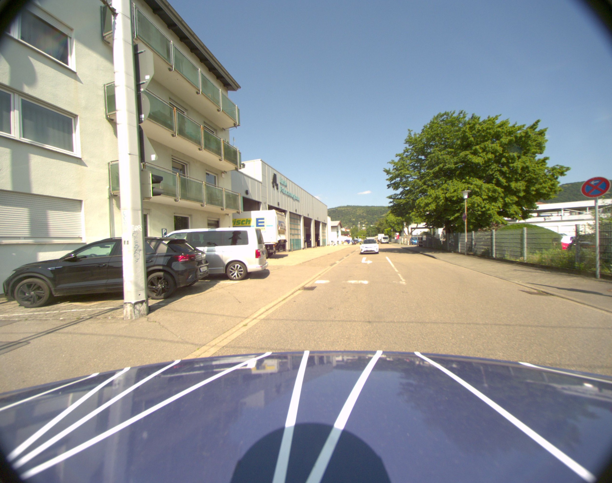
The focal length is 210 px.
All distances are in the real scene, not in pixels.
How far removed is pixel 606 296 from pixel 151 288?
36.3 ft

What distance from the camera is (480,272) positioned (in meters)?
9.62

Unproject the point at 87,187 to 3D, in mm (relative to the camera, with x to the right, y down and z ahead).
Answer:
(-7323, -1880, 7171)

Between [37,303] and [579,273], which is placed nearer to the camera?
[37,303]

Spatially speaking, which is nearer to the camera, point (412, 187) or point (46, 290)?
point (46, 290)

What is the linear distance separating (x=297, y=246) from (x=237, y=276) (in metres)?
20.7

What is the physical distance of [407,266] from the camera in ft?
40.5

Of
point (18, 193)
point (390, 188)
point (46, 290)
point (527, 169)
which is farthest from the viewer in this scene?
point (390, 188)

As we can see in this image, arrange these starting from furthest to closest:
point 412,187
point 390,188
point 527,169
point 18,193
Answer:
point 390,188, point 412,187, point 527,169, point 18,193

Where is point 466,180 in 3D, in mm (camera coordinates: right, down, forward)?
(12142, -4826, 16394)

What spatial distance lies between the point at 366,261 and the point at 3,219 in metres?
16.1

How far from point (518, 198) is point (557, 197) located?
268 cm

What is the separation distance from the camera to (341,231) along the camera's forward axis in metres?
65.0

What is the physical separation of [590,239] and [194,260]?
39.6 ft

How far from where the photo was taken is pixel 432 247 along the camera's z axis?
2468 cm

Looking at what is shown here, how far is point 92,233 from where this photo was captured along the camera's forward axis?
7276 millimetres

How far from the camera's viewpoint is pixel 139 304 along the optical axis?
13.1 feet

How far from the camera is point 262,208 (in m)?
19.0

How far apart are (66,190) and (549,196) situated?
91.1 feet

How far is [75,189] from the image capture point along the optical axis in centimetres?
688

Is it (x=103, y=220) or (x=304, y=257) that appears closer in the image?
(x=103, y=220)

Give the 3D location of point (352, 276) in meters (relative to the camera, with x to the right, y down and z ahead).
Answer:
(2.07, 1.48, 9.82)

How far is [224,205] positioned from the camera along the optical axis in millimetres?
11875
